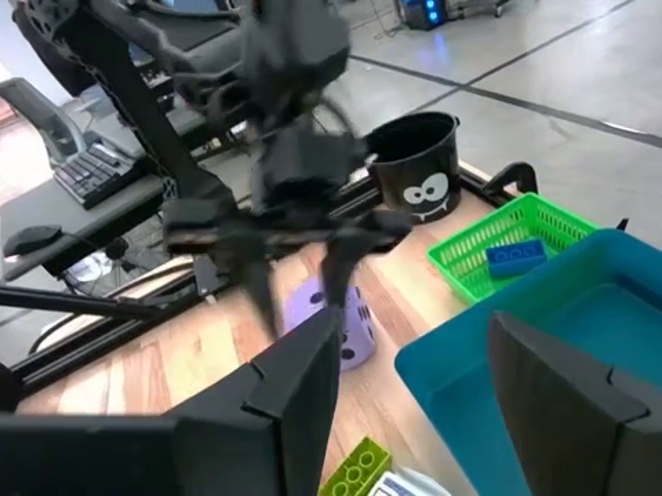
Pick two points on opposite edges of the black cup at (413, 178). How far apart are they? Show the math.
Physical span: about 16.5 cm
Endpoints: (412, 115), (415, 224)
Span in pixels = sqrt((415 - 412)^2 + (224 - 115)^2) = 109 px
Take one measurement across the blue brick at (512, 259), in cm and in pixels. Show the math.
Physical span: about 6.4 cm
Endpoints: (487, 265), (546, 253)
Span in pixels = sqrt((546 - 487)^2 + (265 - 253)^2) = 60 px
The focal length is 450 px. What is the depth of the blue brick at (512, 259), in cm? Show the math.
Distance = focal length * physical span / span in pixels = 450 * 6.4 / 60 = 48.0 cm
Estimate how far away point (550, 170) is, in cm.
218.8
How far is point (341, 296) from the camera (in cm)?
33.7
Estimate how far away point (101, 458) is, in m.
0.035
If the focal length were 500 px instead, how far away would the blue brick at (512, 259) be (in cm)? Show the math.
Distance = focal length * physical span / span in pixels = 500 * 6.4 / 60 = 53.3 cm
